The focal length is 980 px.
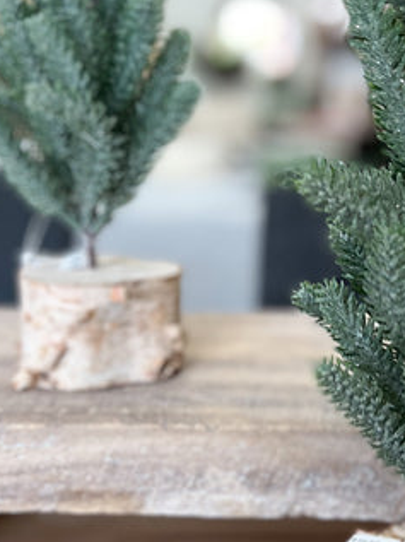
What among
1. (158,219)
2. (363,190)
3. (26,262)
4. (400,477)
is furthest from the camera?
(158,219)

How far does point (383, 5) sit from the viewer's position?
491mm

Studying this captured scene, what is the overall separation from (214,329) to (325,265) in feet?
2.42

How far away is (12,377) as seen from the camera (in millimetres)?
740

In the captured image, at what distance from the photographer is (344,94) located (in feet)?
13.6

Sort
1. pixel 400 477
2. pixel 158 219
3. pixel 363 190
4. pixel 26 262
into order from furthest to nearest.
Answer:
pixel 158 219
pixel 26 262
pixel 400 477
pixel 363 190

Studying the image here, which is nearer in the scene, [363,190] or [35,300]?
[363,190]

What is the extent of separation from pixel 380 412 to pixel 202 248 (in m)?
1.53

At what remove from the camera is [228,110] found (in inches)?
136

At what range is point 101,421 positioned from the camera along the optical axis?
0.65m

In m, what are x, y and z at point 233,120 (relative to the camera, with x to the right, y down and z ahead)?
(0.11, -0.52, 3.39)

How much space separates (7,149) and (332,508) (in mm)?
349

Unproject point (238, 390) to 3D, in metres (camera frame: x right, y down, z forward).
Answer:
(0.03, 0.09, 0.71)

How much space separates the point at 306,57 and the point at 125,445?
7734mm

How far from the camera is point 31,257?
2.59ft

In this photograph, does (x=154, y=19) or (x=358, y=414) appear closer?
(x=358, y=414)

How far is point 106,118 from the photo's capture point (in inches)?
27.3

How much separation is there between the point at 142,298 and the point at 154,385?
7 cm

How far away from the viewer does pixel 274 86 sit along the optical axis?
3.53 metres

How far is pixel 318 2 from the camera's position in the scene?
25.4 ft

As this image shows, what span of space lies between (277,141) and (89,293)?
247 cm

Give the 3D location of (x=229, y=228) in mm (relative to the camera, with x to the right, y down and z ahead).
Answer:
(58, -89, 2062)
